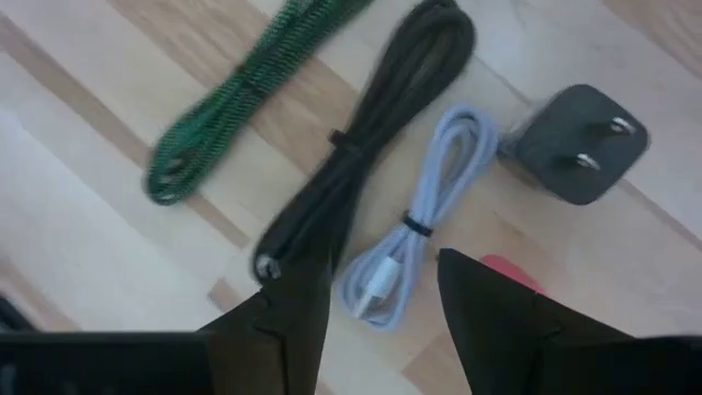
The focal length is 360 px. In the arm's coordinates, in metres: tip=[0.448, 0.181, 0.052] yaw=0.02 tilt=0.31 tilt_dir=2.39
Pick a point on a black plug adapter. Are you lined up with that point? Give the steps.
Black plug adapter: pixel (576, 147)
Where the gripper would land: (400, 228)
Offset right in the image ≈ 0.058 m
Offset up in the image ≈ 0.034 m
Image right, in the arm's axes = (cos(yaw), sin(yaw)) = (cos(0.02), sin(0.02)) = (1.000, 0.020)
Image up, in the arm's axes = (-sin(yaw), cos(yaw)) = (-0.020, 1.000)
Move = offset right × image right + offset up × image up = 0.058 × (1.000, 0.020) + 0.034 × (-0.020, 1.000) = (0.057, 0.035) m
Target = tip + move = (0.448, 0.181) + (0.057, 0.035) = (0.505, 0.216) m
Length of the move = √(0.057² + 0.035²) = 0.067 m
Lined up (within 0.02 m)? 0.067 ≥ 0.02, so no
